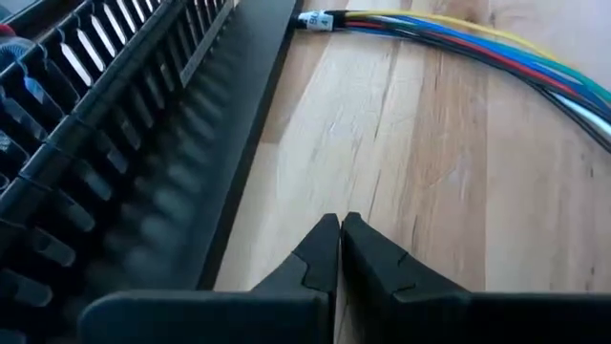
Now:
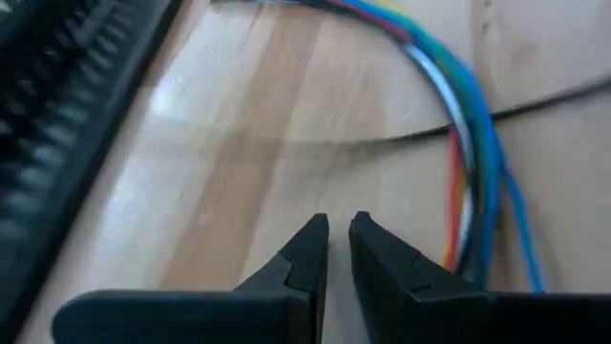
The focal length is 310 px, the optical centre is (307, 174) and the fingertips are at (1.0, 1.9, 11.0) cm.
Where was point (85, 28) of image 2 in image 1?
[188, 66]
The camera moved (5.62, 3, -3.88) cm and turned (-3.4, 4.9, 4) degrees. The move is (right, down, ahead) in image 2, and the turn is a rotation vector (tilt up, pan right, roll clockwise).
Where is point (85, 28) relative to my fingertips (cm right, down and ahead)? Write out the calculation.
Same point in image 1: (188, 66)
Lens distortion: small
With the camera's turn undone = (188, 66) rotated by (3.4, -4.9, -4) degrees = (145, 50)
Disparity in x = 145 - 85 = 60 px
Pixels from centre = 145 - 307 = -162 px
Depth = (focal length * move right - pixels from centre * move ahead) / disparity = (310 * 5.62 - (-162) * (-3.88)) / 60 = (1742.2 - 628.56) / 60 = 1113.64 / 60 = 18.6 cm
Right of the camera: about -13.6 cm
Down from the camera: about -8.8 cm
From the fingertips = (right, down, depth) - fingertips = (-13.6, -8.8, 18.6) - (1.0, 1.9, 11.0) = (-14.6, -10.7, 7.6) cm
Between the fingers? no
